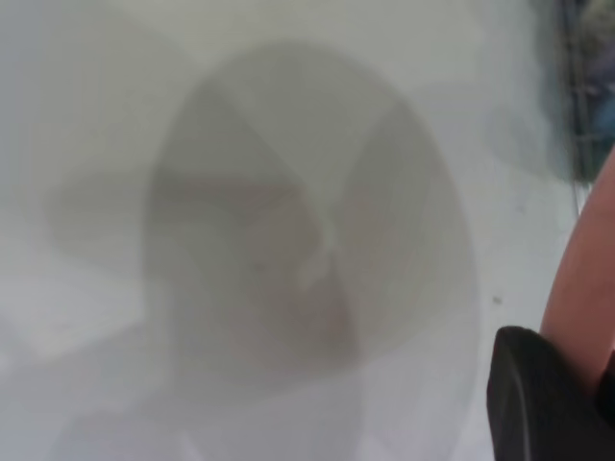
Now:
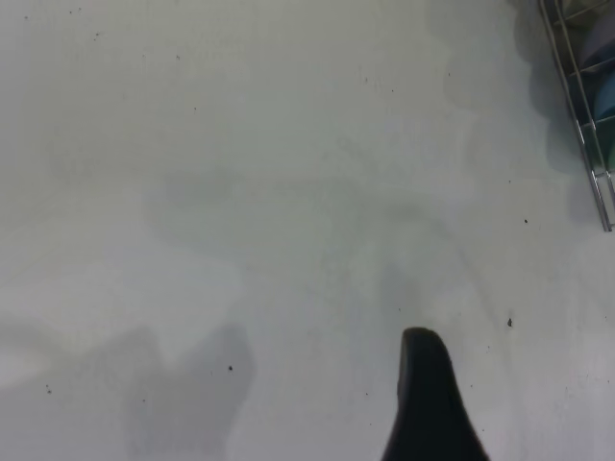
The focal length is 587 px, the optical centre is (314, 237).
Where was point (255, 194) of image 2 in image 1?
[297, 93]
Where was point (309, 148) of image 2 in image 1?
[350, 67]
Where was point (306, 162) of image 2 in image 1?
[345, 79]
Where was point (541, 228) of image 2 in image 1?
[530, 213]
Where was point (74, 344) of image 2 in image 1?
[113, 183]
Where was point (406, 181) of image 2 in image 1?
[427, 129]
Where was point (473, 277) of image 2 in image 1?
[471, 240]
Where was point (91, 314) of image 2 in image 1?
[133, 158]
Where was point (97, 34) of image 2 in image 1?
out of view
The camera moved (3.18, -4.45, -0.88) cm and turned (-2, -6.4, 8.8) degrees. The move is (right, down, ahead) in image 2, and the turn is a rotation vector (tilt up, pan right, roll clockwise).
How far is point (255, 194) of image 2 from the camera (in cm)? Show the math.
In image 1: (297, 93)
Lens distortion: small
Corrected for the turn = (297, 93) rotated by (2, 6.4, -8.8) degrees = (339, 70)
Shift in y = 70 − 194 = -124 px
Pixels from centre = 70 − 237 = -167 px
Depth = (focal length × move down − pixels from centre × move ahead) / shift = (587 × (-4.45) − (-167) × (-0.88)) / (-124) = (-2612.15 − 146.96) / (-124) = -2759.11 / (-124) = 22.3 cm
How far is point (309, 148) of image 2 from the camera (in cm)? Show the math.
In image 1: (350, 67)
Lens distortion: small
Corrected for the turn = (350, 67) rotated by (2, 6.4, -8.8) degrees = (388, 34)
Shift in y = 34 − 148 = -114 px
Pixels from centre = 34 − 237 = -203 px
Depth = (focal length × move down − pixels from centre × move ahead) / shift = (587 × (-4.45) − (-203) × (-0.88)) / (-114) = (-2612.15 − 178.64) / (-114) = -2790.79 / (-114) = 24.5 cm
